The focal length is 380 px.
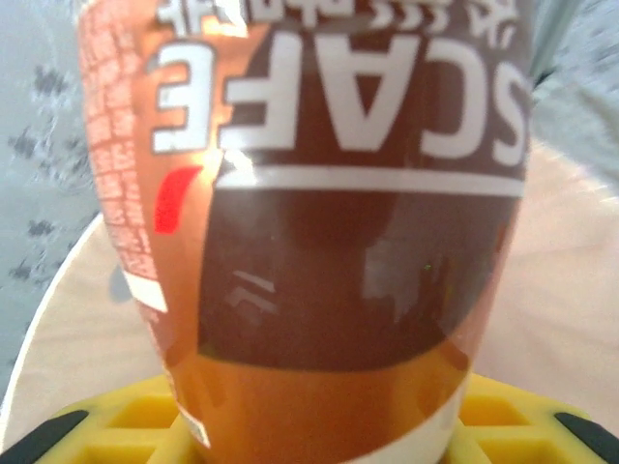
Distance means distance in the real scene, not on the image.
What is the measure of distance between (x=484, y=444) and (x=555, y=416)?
0.01 metres

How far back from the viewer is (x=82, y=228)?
23.0 centimetres

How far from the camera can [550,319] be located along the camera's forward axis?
197mm

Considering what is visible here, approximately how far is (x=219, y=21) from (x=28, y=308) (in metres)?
0.27

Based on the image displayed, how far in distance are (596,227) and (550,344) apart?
0.07 metres

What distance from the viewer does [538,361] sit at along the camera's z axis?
201mm

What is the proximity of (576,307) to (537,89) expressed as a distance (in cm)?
49.8

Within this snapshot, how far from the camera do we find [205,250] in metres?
0.05

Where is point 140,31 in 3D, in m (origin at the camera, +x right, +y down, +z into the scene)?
(-0.021, -0.024, 0.045)

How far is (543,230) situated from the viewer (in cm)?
18.7

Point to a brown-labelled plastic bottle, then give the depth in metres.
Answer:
(329,222), 0.043 metres

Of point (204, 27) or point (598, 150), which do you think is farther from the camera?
point (598, 150)

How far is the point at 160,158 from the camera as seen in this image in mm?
46

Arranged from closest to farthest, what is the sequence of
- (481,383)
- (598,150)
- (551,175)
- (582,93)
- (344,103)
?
(344,103) → (481,383) → (551,175) → (598,150) → (582,93)

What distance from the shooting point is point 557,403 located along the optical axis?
2.57 inches

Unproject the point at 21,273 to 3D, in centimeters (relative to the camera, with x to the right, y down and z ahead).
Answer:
(-17.5, 2.4, 22.5)

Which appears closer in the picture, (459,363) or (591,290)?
(459,363)

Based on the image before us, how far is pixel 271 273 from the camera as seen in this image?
0.147 ft
